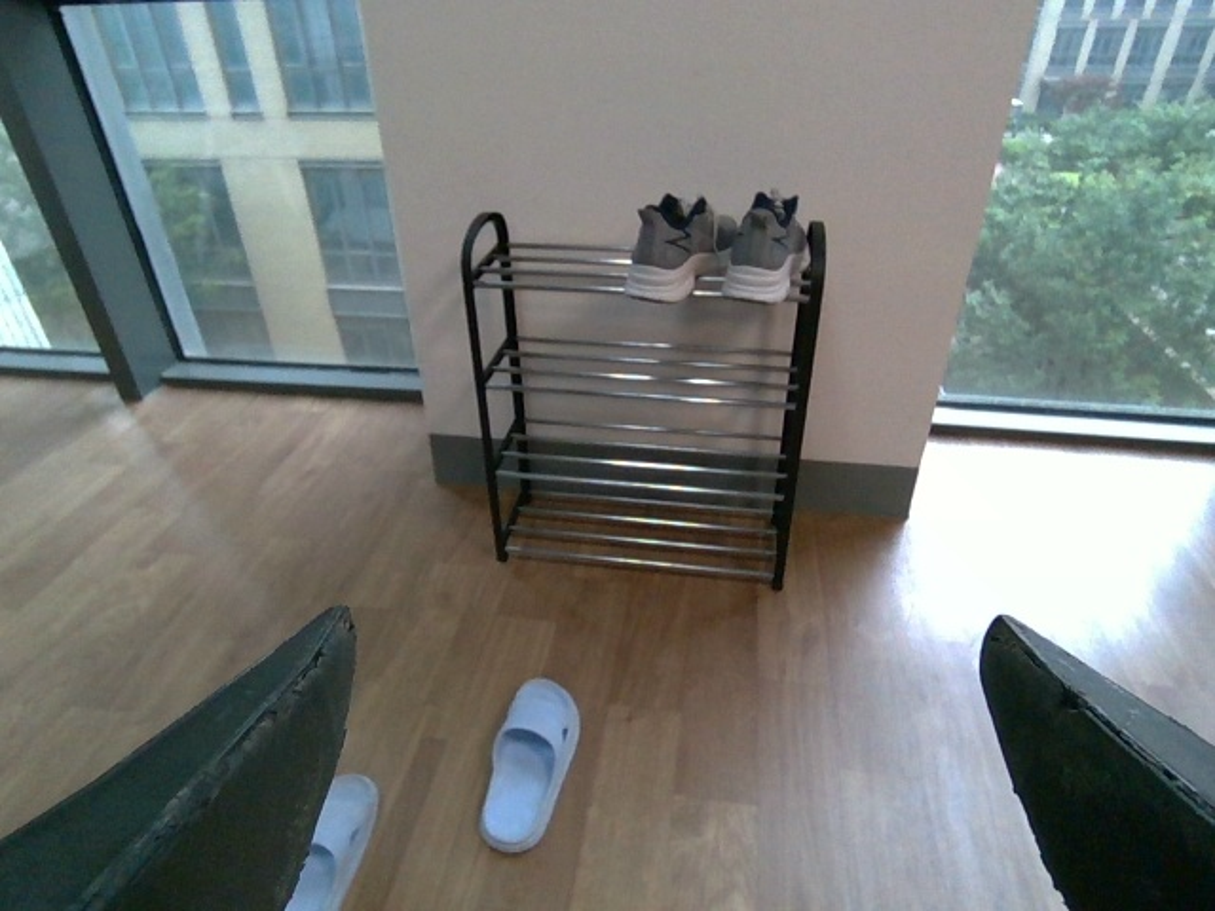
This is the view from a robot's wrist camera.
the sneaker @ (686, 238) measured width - 11.3 cm
